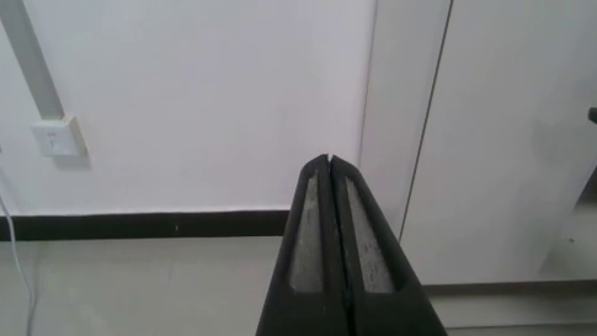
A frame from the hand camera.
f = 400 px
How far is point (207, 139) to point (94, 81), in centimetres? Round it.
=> approx. 21 centimetres
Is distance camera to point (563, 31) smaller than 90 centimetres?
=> yes
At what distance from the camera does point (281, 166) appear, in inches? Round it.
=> approx. 31 inches
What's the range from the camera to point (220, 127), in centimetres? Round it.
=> approx. 73 centimetres
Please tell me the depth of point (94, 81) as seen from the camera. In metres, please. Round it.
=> approx. 0.67 metres
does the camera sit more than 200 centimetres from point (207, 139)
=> no
